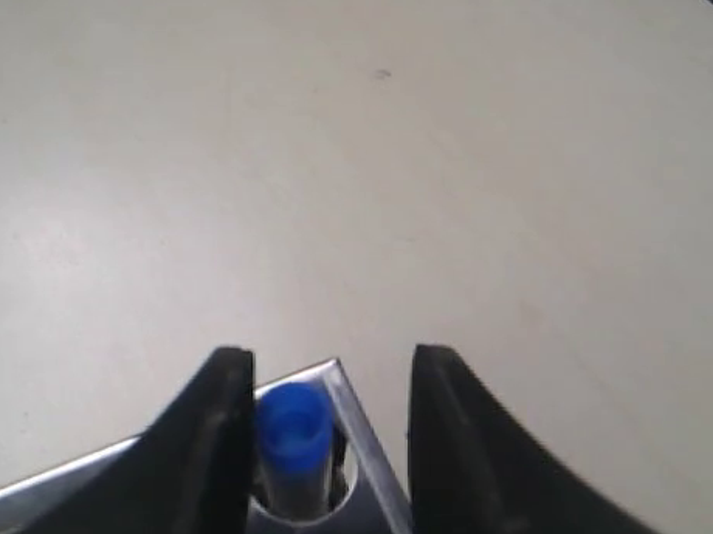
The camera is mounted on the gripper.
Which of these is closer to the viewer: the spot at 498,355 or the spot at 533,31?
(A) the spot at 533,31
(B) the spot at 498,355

B

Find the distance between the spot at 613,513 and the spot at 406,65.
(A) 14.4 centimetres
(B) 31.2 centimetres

B

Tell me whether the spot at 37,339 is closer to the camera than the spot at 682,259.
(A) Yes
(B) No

A

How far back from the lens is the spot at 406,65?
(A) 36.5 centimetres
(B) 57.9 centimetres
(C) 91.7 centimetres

A

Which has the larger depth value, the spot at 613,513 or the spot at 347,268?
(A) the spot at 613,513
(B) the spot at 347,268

B

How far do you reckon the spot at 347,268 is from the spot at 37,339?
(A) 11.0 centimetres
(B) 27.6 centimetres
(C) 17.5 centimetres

A

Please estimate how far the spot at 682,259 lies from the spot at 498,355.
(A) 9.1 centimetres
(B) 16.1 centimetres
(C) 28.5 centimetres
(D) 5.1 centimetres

A

